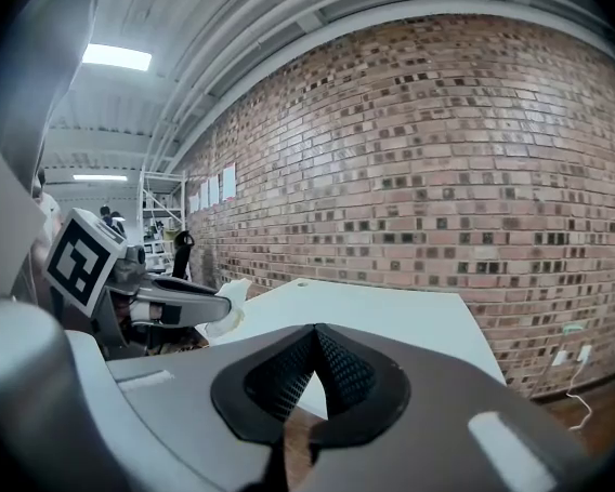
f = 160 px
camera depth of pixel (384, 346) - 7 centimetres
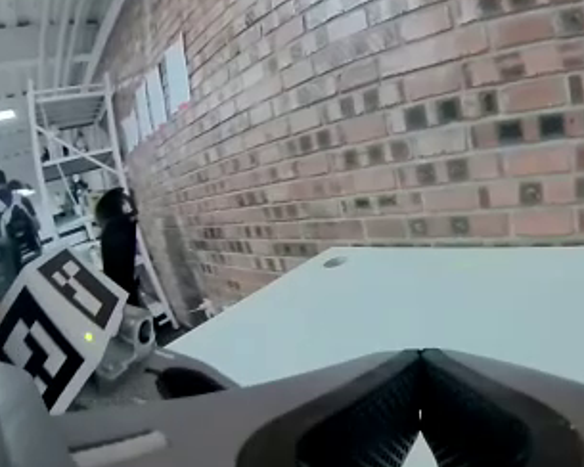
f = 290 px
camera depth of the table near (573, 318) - 22 centimetres
